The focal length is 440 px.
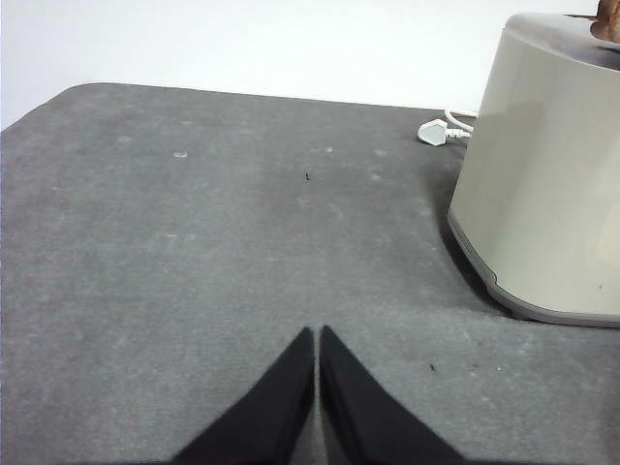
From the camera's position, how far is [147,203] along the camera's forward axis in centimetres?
40.5

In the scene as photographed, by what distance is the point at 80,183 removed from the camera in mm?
424

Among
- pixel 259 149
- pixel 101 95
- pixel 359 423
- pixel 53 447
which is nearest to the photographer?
pixel 359 423

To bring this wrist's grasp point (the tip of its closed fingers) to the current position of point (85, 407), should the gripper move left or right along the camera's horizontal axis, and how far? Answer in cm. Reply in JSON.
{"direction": "left", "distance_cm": 12.2}

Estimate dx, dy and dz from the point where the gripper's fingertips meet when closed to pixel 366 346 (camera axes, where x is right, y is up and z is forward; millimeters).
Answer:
(31, -44, 160)

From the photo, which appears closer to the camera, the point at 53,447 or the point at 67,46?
the point at 53,447

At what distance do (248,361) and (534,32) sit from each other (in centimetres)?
26.2

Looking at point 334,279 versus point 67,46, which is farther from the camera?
point 67,46

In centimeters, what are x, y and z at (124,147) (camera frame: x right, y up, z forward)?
(-21.9, 9.7, 50.2)

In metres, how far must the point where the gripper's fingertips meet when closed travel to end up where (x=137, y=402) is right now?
0.161

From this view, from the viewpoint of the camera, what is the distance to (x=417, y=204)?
450mm

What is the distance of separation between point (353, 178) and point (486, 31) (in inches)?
15.52

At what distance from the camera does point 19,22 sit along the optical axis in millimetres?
636

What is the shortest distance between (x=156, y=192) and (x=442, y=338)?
292 mm

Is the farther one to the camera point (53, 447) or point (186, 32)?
point (186, 32)

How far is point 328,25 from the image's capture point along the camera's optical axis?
2.196ft

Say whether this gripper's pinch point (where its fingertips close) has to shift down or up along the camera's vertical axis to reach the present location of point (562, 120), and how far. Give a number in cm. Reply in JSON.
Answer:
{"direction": "up", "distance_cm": 9.2}

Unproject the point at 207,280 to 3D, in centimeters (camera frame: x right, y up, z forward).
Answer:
(-8.0, -3.5, 32.3)

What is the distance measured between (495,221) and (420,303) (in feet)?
0.257

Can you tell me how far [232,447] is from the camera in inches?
2.73

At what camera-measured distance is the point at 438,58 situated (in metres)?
0.708

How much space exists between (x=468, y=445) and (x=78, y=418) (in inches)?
7.94

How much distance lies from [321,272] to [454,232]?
0.393 feet

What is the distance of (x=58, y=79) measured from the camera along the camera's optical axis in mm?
684

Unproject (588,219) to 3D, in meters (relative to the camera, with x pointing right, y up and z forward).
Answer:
(0.157, 0.008, 0.255)

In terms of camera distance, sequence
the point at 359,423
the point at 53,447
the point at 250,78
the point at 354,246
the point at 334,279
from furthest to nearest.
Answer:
the point at 250,78 > the point at 354,246 > the point at 334,279 > the point at 53,447 > the point at 359,423

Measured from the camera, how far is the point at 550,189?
0.262m
